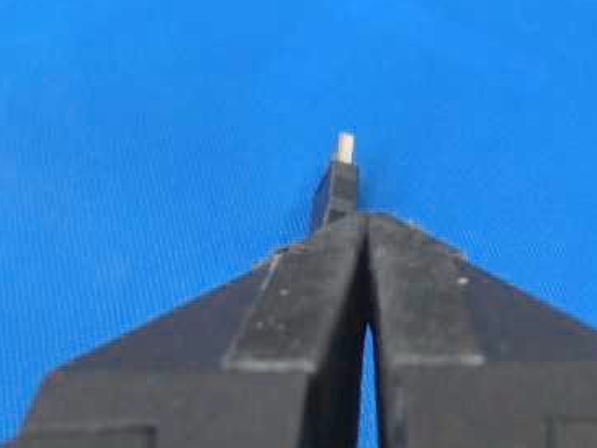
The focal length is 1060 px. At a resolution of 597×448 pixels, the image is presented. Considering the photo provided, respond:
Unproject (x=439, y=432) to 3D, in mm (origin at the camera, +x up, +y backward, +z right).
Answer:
(-17, -85, 11)

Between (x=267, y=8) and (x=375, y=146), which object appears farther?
(x=267, y=8)

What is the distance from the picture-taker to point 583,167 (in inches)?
11.99

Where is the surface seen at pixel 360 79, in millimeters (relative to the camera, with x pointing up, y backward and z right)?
(43, -313, 18)

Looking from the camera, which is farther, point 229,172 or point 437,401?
point 229,172

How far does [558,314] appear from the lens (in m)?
0.105

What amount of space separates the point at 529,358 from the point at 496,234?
0.193 metres

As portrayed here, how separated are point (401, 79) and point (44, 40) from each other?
103 mm

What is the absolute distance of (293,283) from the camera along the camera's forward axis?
0.120 metres

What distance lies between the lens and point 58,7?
0.312 metres

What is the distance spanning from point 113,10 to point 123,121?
0.142 ft

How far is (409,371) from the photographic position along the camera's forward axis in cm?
9.8

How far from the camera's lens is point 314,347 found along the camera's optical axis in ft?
0.335

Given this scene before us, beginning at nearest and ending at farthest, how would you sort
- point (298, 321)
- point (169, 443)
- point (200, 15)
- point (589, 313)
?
point (169, 443) < point (298, 321) < point (589, 313) < point (200, 15)

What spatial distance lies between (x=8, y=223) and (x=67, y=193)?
16 millimetres

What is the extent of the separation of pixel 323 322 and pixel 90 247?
16.6 centimetres

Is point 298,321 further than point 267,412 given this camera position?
Yes

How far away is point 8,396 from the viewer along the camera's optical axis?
0.239m

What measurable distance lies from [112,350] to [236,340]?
1.2cm

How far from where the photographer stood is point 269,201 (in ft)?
0.922

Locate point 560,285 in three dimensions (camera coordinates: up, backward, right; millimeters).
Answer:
(-16, -278, 69)

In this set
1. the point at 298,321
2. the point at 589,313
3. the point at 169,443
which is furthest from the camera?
the point at 589,313

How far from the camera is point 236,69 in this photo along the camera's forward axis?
12.12 inches
